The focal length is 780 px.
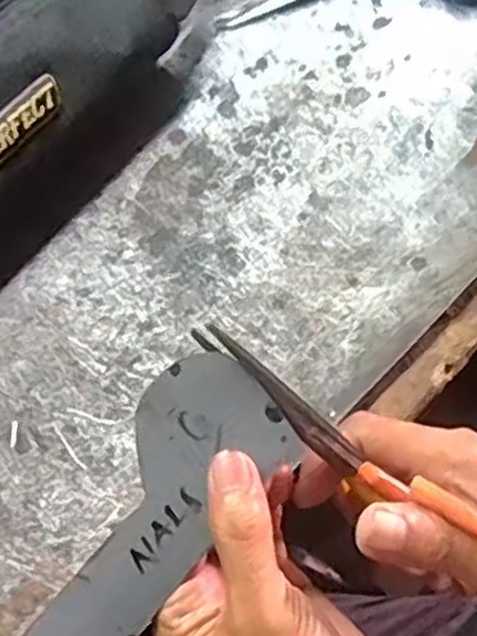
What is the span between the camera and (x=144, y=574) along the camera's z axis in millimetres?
288

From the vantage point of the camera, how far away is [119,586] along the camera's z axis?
0.936 ft

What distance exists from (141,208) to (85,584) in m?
0.230

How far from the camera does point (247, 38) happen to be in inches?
19.03

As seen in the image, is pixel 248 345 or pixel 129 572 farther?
pixel 248 345

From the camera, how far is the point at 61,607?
28.1 cm

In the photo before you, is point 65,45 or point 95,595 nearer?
point 95,595

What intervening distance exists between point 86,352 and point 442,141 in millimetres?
226

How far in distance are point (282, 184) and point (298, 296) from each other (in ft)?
0.223

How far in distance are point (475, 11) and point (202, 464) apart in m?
0.328

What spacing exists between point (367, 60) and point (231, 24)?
87 mm

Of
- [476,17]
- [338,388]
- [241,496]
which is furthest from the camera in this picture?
[476,17]

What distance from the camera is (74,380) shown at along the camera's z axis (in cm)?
41.9

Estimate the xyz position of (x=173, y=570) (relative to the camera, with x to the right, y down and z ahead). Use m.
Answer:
(-0.024, 0.094, 0.291)

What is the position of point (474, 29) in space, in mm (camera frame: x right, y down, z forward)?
(137, -167, 458)

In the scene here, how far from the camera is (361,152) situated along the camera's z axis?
442 mm

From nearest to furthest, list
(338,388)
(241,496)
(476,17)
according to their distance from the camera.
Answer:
(241,496), (338,388), (476,17)

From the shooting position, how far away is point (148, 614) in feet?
0.941

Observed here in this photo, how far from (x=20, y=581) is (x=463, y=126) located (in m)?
0.334

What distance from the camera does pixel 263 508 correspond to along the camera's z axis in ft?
0.921

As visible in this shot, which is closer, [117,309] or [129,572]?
[129,572]

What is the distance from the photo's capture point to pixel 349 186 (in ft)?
1.430

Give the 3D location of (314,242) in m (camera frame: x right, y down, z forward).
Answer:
(0.041, -0.041, 0.427)
